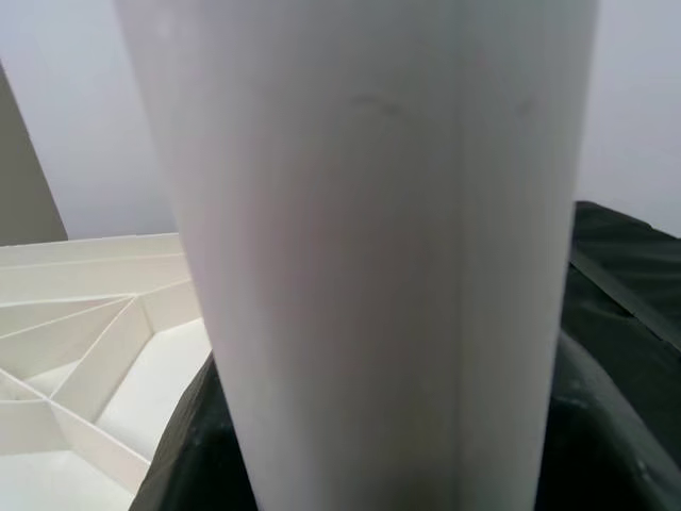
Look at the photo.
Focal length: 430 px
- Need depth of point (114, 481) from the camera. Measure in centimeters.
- Roughly 19.1 centimeters.
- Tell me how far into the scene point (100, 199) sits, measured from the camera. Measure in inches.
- Its depth is about 18.8 inches.
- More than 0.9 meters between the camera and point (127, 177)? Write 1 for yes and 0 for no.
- 0
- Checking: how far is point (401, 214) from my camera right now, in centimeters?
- It's about 4.7 centimeters away.
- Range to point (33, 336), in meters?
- It's 0.266 meters away.
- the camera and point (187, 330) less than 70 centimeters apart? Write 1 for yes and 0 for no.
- 1
